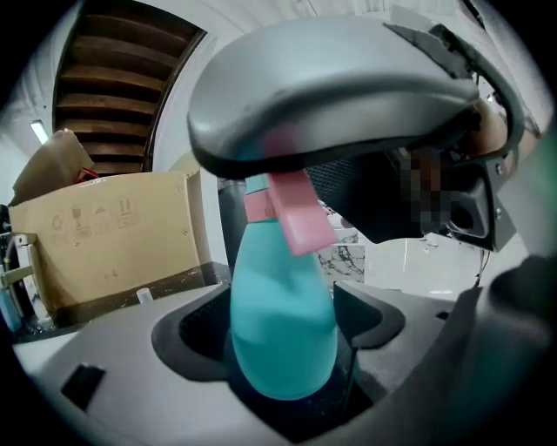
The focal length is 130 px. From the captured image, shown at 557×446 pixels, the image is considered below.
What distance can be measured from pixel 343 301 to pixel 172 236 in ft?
1.312

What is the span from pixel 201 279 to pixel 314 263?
1.043 ft

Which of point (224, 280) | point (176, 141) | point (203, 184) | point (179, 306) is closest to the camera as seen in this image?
point (179, 306)

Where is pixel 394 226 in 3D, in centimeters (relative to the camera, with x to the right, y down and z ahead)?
(10.1, 0.6, 9.5)

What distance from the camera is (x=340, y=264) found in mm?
598

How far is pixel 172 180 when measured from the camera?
0.911ft

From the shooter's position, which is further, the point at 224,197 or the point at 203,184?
the point at 224,197

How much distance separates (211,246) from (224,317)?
2.068ft

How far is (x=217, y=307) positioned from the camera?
0.064 metres

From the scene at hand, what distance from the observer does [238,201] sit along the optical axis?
0.896 metres

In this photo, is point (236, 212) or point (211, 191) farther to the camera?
point (236, 212)

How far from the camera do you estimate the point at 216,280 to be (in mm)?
272

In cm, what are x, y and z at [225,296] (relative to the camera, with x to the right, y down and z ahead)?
(-3.5, 4.9, 7.4)

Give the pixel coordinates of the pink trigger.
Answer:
(296,218)

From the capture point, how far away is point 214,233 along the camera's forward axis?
0.634 metres

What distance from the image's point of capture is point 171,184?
275 millimetres

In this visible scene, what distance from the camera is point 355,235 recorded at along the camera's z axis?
877 mm

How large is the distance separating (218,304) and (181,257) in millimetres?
359
